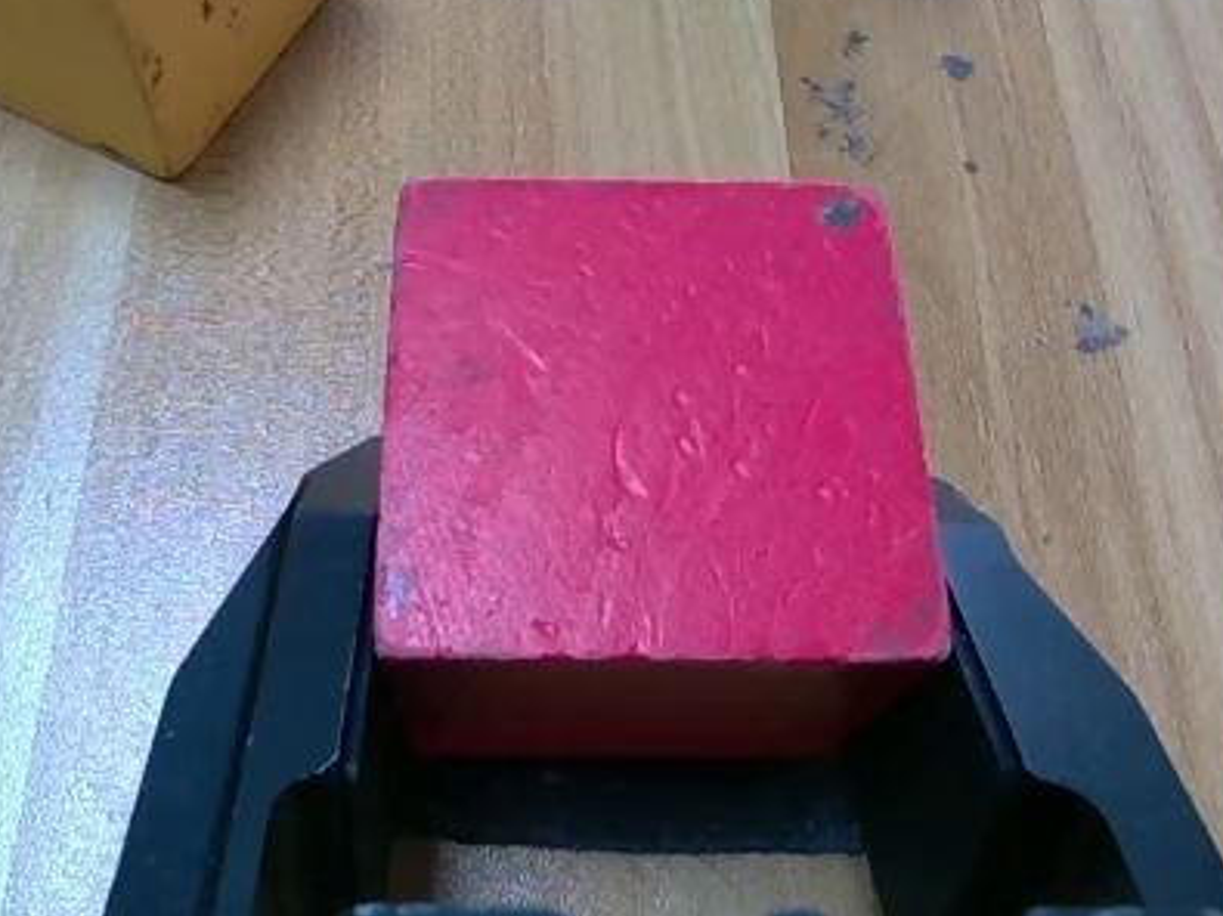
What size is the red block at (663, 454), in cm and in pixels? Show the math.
True span ≈ 4.7 cm
Edges: (660, 753), (667, 183)
Apparent span = sqrt((667 - 660)^2 + (753 - 183)^2) = 570 px
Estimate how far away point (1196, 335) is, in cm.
14.6
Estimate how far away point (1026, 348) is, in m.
0.14
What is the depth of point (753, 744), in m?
0.10
